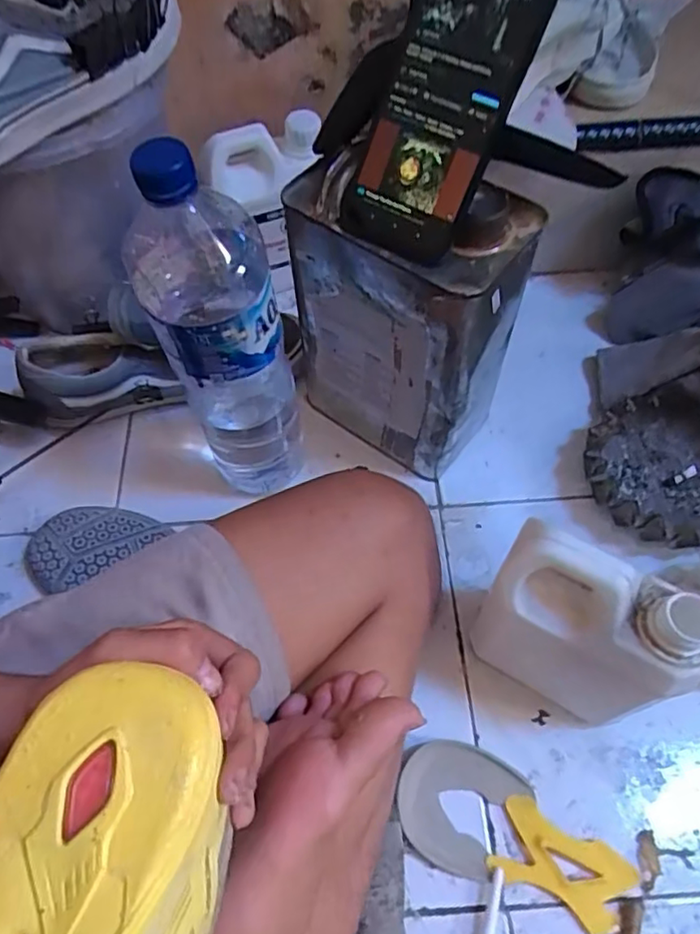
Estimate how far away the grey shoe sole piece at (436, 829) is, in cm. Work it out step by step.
Edge pixels: (433, 740), (533, 797)
Real size ≈ 8.1 cm
Size in the image = √((533 - 433)² + (797 - 740)²) = 115 px
Focal length ≈ 610 px
Depth = focal length · real size / size in the image = 610 · 8.1 / 115 = 43.0 cm
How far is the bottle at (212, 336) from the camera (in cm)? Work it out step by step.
Edge pixels: (137, 147), (294, 478)
Real size ≈ 26.7 cm
Size in the image = √((294 - 137)² + (478 - 147)²) = 366 px
Depth = focal length · real size / size in the image = 610 · 26.7 / 366 = 44.5 cm
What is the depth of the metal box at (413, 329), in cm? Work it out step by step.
Edge pixels: (492, 184), (397, 463)
Real size ≈ 24.6 cm
Size in the image = √((492 - 397)² + (463 - 184)²) = 295 px
Depth = focal length · real size / size in the image = 610 · 24.6 / 295 = 50.9 cm
